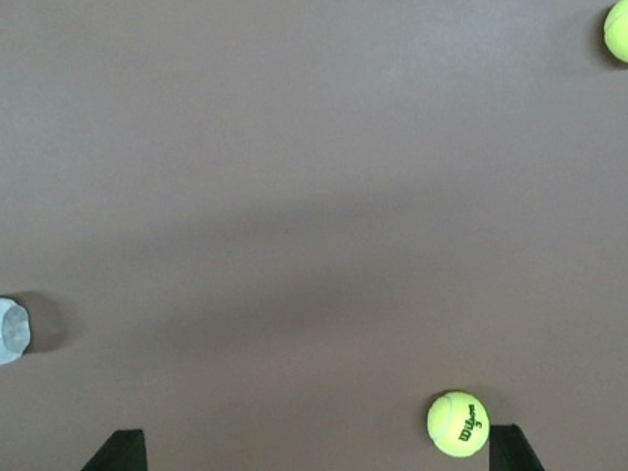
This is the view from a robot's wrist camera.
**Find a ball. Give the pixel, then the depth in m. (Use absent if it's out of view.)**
column 458, row 425, 0.622 meters

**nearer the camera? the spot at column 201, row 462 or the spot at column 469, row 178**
The spot at column 469, row 178.

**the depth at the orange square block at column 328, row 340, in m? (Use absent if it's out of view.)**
absent

